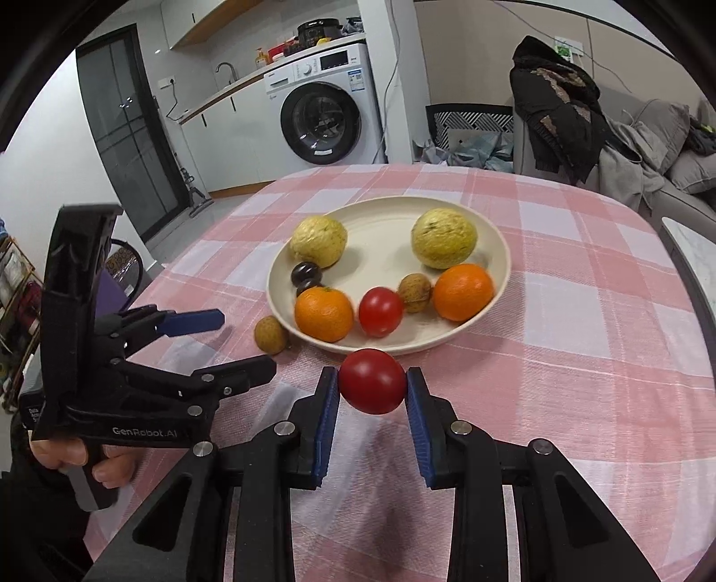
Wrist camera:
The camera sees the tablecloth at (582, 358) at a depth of 144 millimeters.
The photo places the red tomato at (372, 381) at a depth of 110 millimeters.
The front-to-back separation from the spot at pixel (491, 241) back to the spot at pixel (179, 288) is 83 millimeters.
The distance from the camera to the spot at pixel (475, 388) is 151 millimeters.
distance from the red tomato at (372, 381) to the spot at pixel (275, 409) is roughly 90 millimeters
